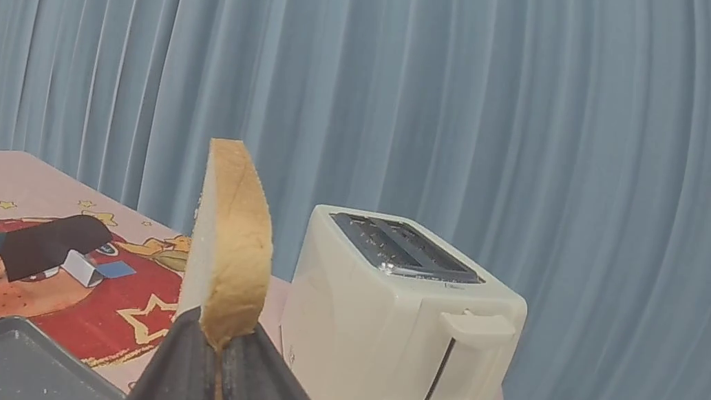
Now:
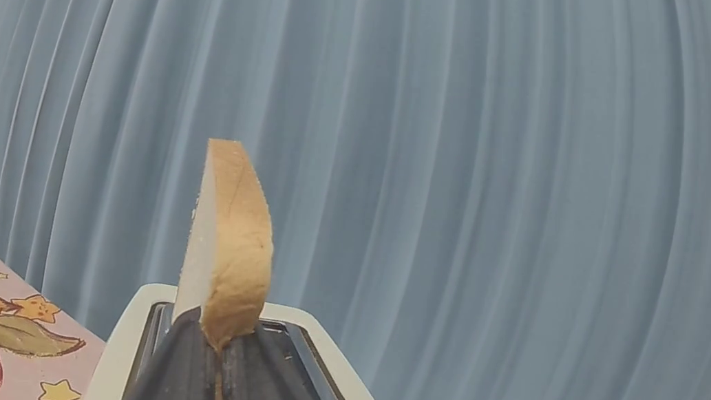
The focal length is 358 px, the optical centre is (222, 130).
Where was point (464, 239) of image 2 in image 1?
[504, 181]
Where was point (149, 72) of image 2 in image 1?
[227, 45]
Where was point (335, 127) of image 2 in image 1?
[398, 90]
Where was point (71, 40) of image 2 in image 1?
[145, 17]
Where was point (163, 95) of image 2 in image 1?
[241, 64]
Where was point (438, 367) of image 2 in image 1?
hidden
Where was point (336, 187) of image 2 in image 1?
[400, 140]
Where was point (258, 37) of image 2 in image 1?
[327, 13]
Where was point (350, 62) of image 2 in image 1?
[410, 35]
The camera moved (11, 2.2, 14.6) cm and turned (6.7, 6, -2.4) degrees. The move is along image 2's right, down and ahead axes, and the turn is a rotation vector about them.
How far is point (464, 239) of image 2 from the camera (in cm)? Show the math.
In image 1: (504, 181)
Lens distortion: too large to triangulate
Estimated depth ~ 53.3 cm
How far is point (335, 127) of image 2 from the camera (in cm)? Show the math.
In image 1: (398, 90)
Lens distortion: too large to triangulate
Estimated depth ~ 69.2 cm
